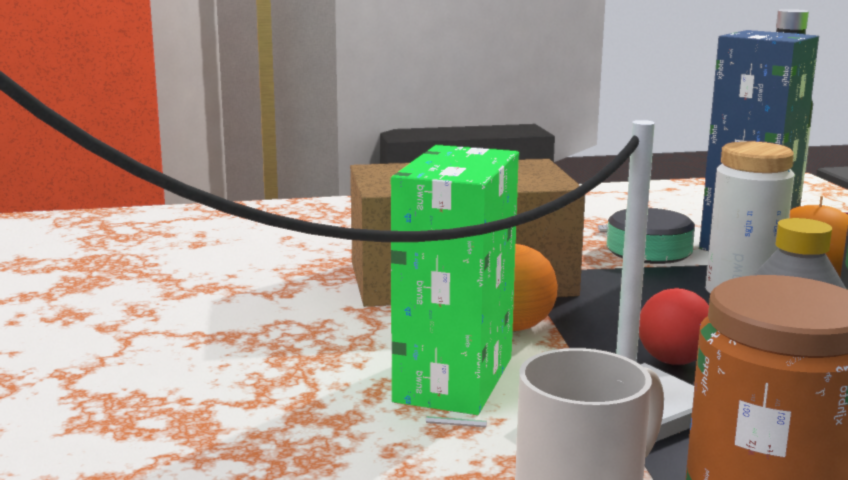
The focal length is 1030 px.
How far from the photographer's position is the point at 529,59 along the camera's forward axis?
500.7 centimetres

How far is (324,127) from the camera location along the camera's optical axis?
3.451 meters

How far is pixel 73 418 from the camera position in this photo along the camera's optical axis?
68.6 centimetres

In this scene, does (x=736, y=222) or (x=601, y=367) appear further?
(x=736, y=222)

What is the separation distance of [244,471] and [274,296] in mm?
297

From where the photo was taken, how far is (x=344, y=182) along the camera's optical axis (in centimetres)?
396.9

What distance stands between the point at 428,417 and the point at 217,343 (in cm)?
21.0

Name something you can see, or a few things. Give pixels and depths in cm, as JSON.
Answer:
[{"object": "can", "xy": [660, 235], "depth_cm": 98.2}, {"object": "mug", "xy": [586, 427], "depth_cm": 51.5}]

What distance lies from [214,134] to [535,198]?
2617mm

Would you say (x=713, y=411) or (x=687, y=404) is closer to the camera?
(x=713, y=411)

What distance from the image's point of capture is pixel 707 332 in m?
0.525

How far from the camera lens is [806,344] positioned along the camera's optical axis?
48.5cm

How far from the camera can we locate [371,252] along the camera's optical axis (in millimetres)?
866

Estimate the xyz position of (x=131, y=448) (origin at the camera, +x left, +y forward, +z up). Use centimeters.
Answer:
(18.5, 64.8, -13.2)

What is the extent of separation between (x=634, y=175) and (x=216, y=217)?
620 mm

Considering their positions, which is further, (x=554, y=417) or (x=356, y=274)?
(x=356, y=274)

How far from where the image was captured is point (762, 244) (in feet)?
2.829

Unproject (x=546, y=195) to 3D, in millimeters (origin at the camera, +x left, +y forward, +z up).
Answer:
(-104, 874, 38)
